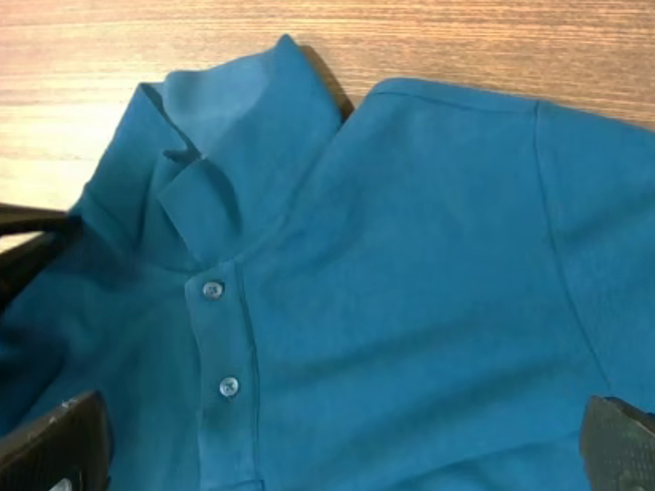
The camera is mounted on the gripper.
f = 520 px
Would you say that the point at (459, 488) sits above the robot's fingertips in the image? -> Nope
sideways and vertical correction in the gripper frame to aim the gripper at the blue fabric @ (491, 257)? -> 7.4 centimetres right; 6.2 centimetres down
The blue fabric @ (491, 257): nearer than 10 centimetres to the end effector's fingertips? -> Nope
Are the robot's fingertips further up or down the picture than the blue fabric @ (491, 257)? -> Down
